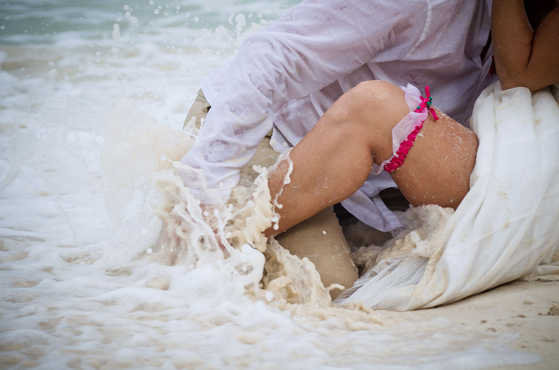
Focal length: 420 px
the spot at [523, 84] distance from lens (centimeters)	69
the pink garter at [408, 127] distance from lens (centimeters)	68
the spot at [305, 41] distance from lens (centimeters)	75
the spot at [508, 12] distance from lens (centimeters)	68
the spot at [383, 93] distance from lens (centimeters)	70
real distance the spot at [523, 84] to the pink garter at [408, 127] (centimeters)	21
